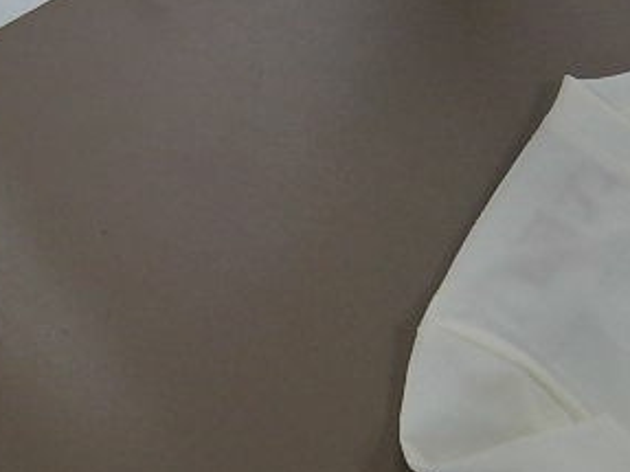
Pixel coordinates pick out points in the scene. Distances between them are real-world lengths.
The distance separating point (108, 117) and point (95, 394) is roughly 12 cm.
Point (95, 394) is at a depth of 38 cm.
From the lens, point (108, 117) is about 43 cm away.
